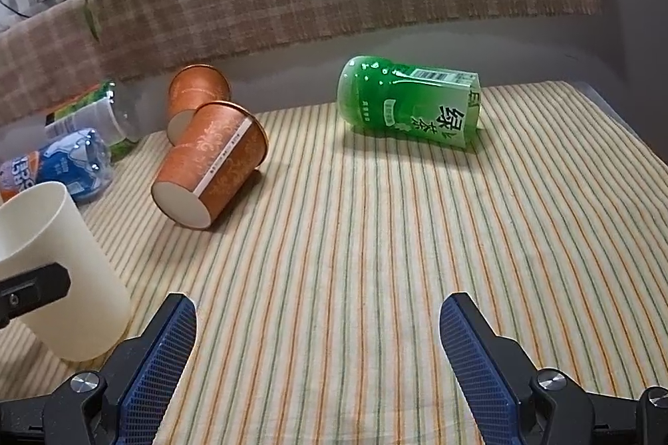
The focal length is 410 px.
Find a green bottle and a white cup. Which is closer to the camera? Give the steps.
Green bottle: at (434, 104), depth ≈ 30.8 cm
White cup: at (32, 215), depth ≈ 21.3 cm
Comparison: 21.3 < 30.8
Closer: white cup
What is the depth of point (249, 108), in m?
0.482
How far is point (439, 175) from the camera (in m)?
0.304
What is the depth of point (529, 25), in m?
0.405
